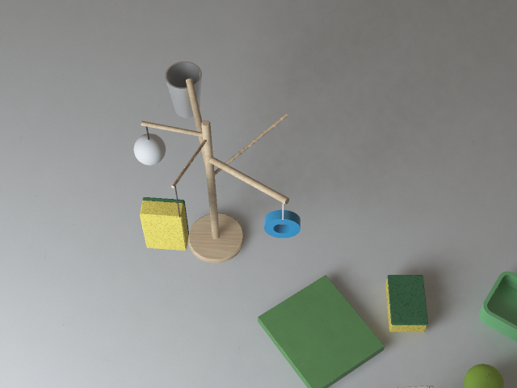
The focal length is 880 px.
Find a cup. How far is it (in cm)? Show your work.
Position in the image: (178, 82)
Endpoints: (183, 61), (183, 116)
Span in the image = 116 − 61 = 55 px
Actual span ≈ 10.8 cm
Distance from the camera = focal length × actual span / span in the image = 880 × 10.8 / 55 = 172.8 cm
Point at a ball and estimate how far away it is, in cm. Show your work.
Position in the image: (149, 149)
Endpoints: (134, 149), (165, 149)
Span in the image = 165 − 134 = 31 px
Actual span ≈ 5.4 cm
Distance from the camera = focal length × actual span / span in the image = 880 × 5.4 / 31 = 153.3 cm
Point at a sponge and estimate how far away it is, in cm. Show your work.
Position in the image: (164, 223)
Endpoints: (141, 222), (187, 225)
Span in the image = √((187 − 141)² + (225 − 222)²) = 46 px
Actual span ≈ 8.2 cm
Distance from the camera = focal length × actual span / span in the image = 880 × 8.2 / 46 = 156.9 cm
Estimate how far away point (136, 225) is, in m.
1.85
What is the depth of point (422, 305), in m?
1.70
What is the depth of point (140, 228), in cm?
184.3
